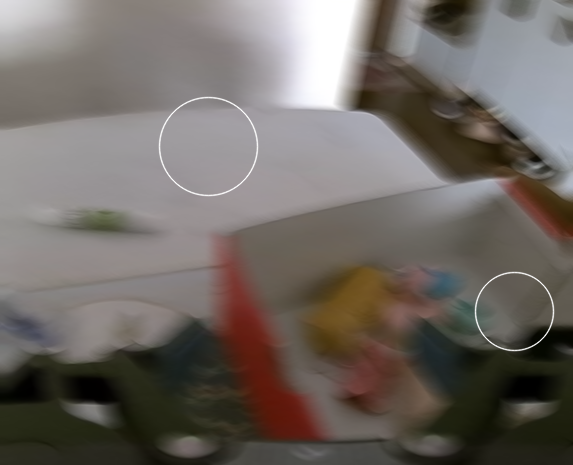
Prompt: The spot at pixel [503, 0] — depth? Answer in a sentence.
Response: I'd estimate 1814 mm.

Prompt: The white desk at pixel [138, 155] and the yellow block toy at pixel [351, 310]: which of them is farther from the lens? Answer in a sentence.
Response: That would be the white desk.

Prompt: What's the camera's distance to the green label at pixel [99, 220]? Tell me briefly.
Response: Maybe 376 mm.

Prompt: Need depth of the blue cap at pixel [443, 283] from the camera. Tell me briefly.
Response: Close to 322 mm.

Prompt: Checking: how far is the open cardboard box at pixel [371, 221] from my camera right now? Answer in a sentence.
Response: The open cardboard box at pixel [371, 221] sits about 316 mm away.

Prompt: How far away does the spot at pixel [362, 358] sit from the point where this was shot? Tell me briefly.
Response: Close to 311 mm.

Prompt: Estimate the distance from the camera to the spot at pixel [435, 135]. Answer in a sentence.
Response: The spot at pixel [435, 135] sits about 2180 mm away.

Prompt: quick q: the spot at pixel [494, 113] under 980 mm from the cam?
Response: nope

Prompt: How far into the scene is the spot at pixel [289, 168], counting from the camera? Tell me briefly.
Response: Close to 499 mm.

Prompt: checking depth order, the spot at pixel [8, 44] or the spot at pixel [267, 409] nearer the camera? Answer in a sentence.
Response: The spot at pixel [267, 409] is nearer.

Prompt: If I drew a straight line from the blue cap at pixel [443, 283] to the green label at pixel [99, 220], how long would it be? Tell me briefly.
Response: Somewhere around 323 mm.

